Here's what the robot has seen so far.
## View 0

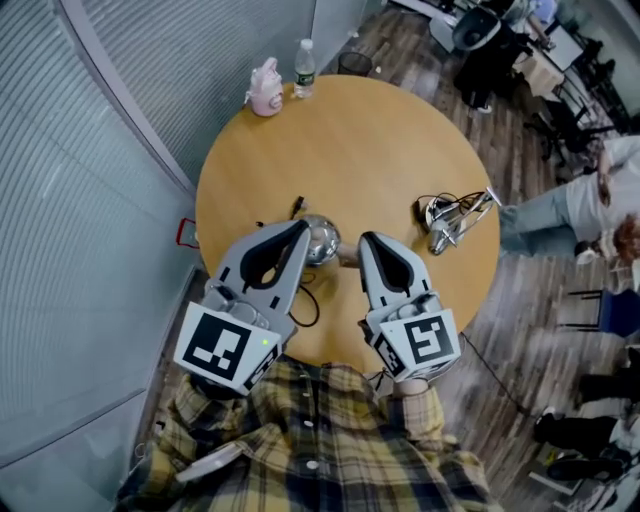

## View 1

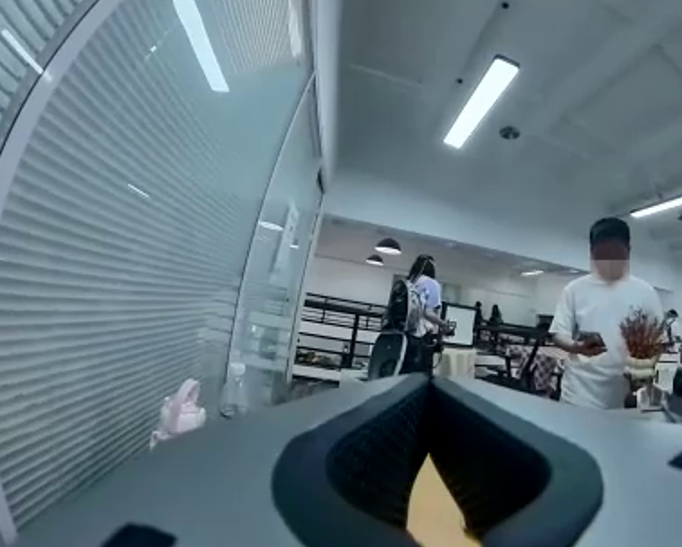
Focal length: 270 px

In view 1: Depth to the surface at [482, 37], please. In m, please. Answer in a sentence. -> It's 1.78 m away.
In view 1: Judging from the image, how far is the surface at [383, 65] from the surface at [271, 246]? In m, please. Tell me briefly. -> 2.41 m or so.
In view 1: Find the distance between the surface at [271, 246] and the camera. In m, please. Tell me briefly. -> 1.70 m or so.
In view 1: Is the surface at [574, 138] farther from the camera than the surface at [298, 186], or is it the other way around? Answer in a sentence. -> The surface at [574, 138] is more distant.
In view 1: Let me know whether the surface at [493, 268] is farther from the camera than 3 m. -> yes
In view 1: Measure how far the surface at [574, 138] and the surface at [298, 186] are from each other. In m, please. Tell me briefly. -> Somewhere around 3.59 m.
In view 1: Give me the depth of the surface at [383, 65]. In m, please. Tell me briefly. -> Maybe 2.53 m.
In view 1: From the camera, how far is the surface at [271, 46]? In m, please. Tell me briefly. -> Roughly 0.86 m from the viewpoint.
